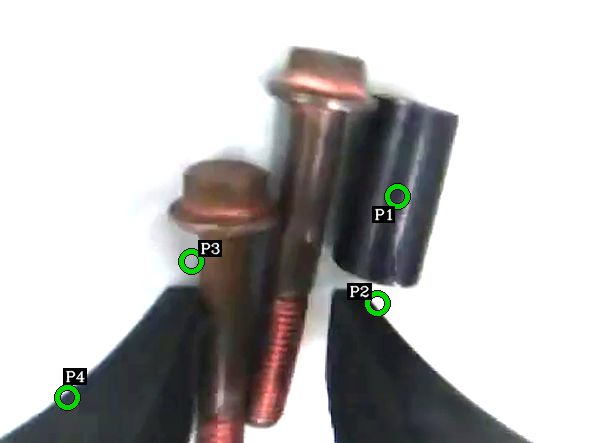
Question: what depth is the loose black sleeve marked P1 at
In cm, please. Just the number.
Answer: 11

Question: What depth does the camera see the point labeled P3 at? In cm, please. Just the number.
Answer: 11

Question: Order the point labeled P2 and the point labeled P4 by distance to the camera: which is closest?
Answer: point labeled P4

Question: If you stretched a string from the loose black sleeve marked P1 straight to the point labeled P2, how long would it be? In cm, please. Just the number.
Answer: 3

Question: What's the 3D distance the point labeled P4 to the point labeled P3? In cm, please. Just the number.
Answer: 4

